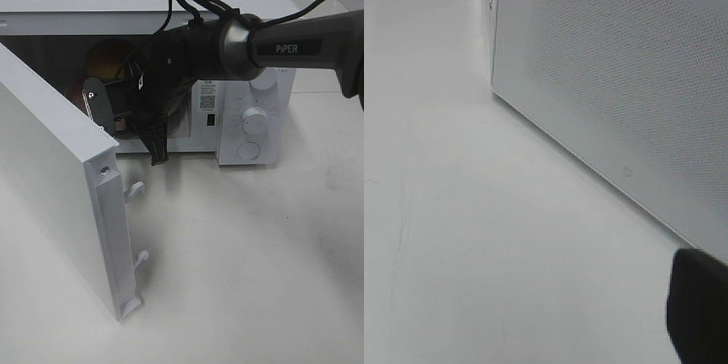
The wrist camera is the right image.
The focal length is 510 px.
Checking the point at 613,50 against the point at 505,24, the one with less depth is the point at 613,50.
From the point at 505,24 to the point at 475,23 it is 17.7 centimeters.
Looking through the camera, the point at 490,227 is about 43.1 centimeters away.
From the viewpoint of this photo, the point at 655,328 is 39.3 centimeters away.
A string stretched from the point at 723,343 to the point at 613,50 would measure 31.0 centimeters.
The estimated distance from the point at 631,261 to the point at 490,227 is 11.8 centimeters.
